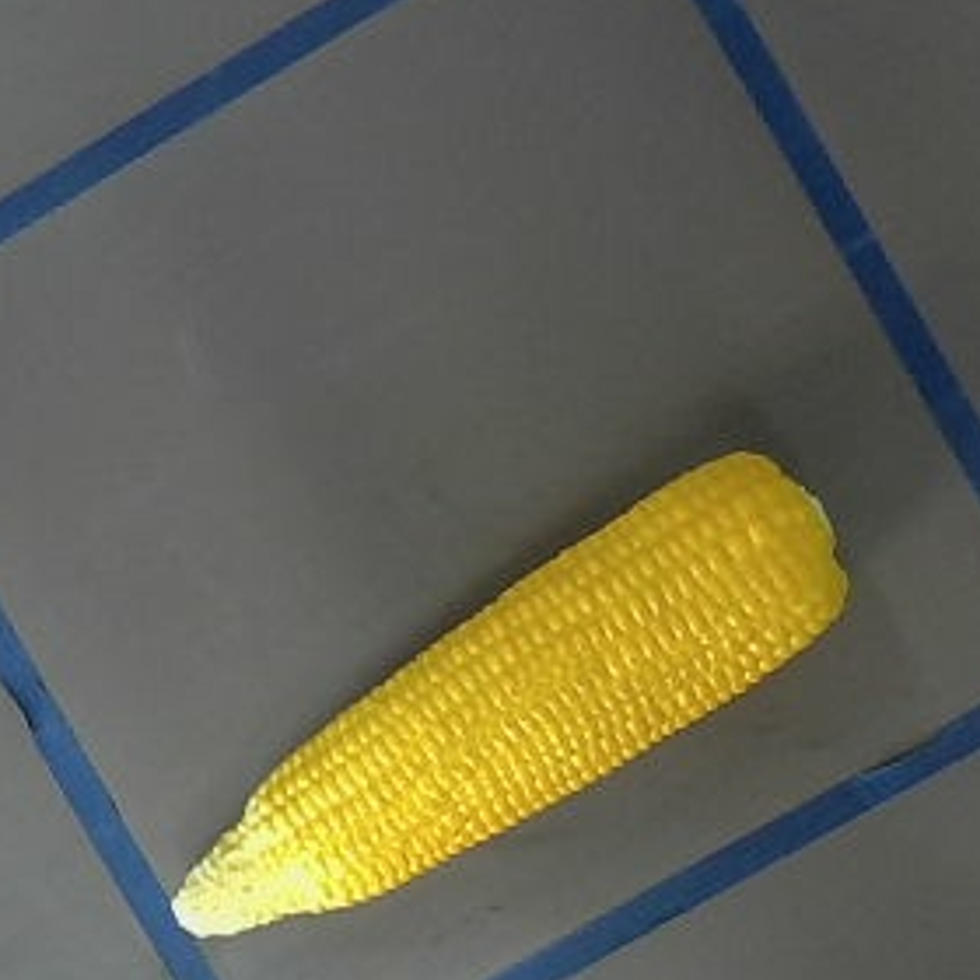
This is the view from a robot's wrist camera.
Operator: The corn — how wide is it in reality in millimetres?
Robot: 46
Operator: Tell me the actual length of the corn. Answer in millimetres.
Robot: 179
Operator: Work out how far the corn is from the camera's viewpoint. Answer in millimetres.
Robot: 366
